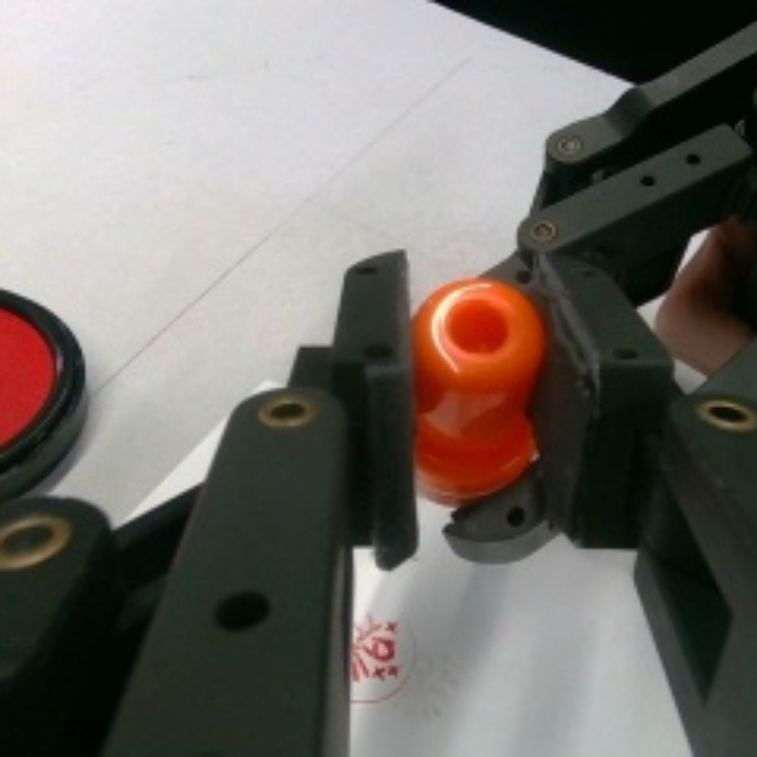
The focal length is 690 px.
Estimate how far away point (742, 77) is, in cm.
13.9
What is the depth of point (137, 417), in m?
0.182
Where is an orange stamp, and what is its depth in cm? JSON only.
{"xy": [474, 389], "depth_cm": 9.5}
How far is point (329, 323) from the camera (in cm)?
22.4
